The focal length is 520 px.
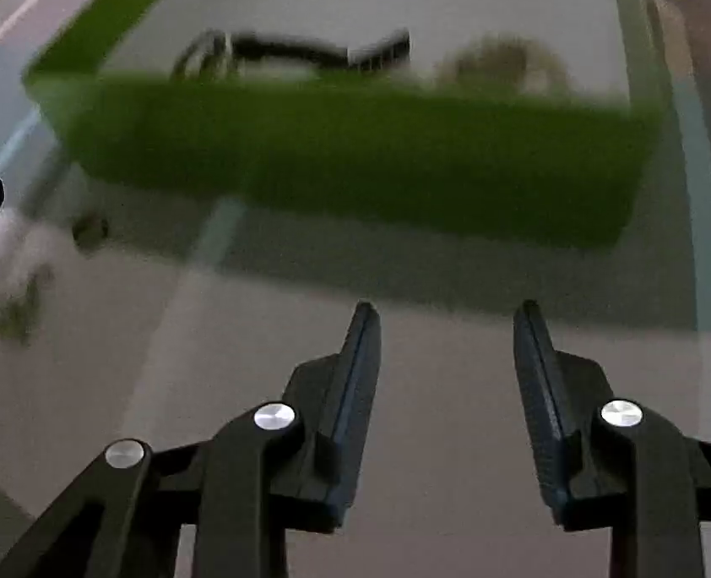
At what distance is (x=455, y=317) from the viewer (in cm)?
18.9

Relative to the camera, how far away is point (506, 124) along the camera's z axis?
146 millimetres

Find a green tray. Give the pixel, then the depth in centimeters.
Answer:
(357, 161), 18.2 centimeters

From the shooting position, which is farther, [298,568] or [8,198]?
[8,198]

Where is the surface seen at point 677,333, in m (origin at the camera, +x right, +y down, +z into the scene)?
(0.117, 0.021, 0.166)

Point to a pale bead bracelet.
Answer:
(509,64)

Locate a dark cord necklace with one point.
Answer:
(290, 51)

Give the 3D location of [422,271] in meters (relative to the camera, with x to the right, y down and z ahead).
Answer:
(0.026, -0.007, 0.200)

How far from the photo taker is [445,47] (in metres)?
0.245

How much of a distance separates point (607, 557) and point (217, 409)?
14.3 centimetres

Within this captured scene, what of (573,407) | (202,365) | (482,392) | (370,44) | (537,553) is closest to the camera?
(573,407)

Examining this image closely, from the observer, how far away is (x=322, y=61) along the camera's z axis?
25.0cm

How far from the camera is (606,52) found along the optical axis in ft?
0.637

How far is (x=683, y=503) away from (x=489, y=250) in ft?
0.496

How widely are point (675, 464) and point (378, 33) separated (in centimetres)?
26.5

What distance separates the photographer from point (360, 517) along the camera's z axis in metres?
0.161

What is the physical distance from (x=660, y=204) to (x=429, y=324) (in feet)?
0.370

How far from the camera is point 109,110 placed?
0.198 metres

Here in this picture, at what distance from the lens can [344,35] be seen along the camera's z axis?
271 millimetres

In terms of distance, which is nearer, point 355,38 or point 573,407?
point 573,407
